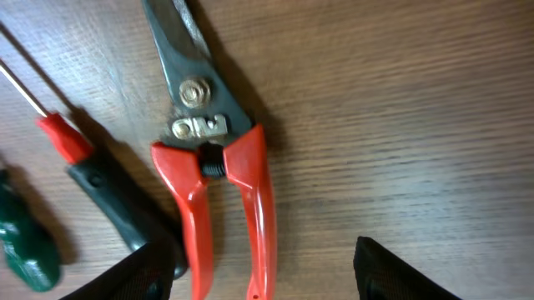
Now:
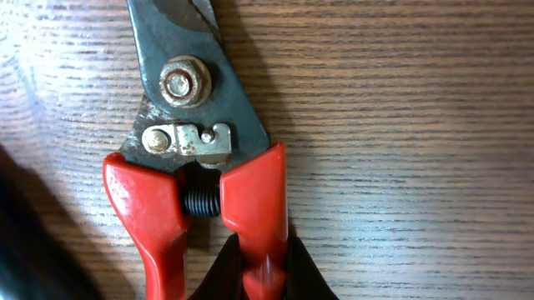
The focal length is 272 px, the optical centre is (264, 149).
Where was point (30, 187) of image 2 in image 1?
[125, 156]
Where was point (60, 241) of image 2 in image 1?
[147, 192]
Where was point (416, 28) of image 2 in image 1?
out of view
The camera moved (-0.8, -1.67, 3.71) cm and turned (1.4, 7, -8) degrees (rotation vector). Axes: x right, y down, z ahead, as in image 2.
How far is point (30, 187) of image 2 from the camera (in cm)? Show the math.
Match in image 1: (125, 156)
Lens distortion: small
With the camera's turn undone = (125, 156) rotated by (-1.4, -7, 8) degrees = (80, 140)
Parallax in x = 80 - 30 = 50 px
Pixels from centre = 80 - 264 = -184 px
Depth = (focal length * move right - pixels from centre * move ahead) / parallax = (272 * (-0.8) - (-184) * 3.71) / 50 = (-217.6 - (-682.64)) / 50 = 465.04 / 50 = 9.3 cm
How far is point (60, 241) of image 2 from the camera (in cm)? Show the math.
Match in image 1: (147, 192)
Lens distortion: small
With the camera's turn undone = (147, 192) rotated by (-1.4, -7, 8) degrees = (99, 182)
Parallax in y = 182 - 241 = -59 px
Pixels from centre = 182 - 149 = 33 px
Depth = (focal length * move down - pixels from centre * move ahead) / parallax = (272 * (-1.67) - 33 * 3.71) / (-59) = (-454.24 - 122.43) / (-59) = -576.67 / (-59) = 9.8 cm
